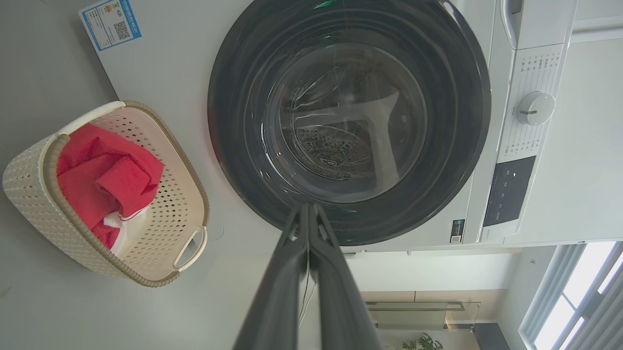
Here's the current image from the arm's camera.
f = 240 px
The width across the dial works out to 2 inches.
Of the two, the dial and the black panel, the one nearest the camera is the dial.
